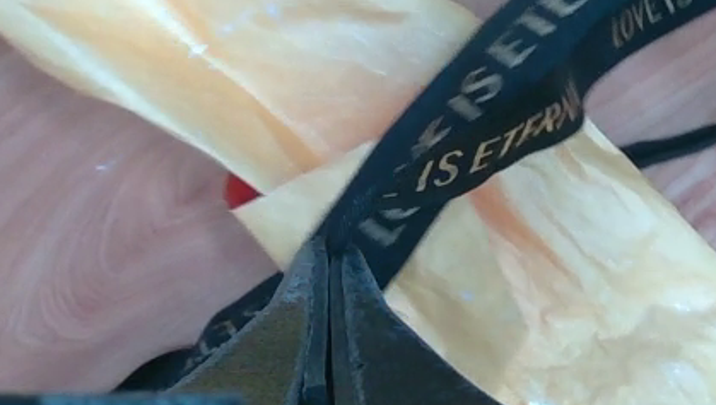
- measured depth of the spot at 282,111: 0.213 meters.
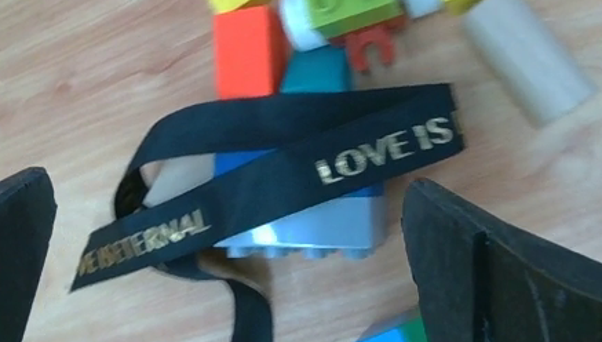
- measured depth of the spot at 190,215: 0.249 meters.
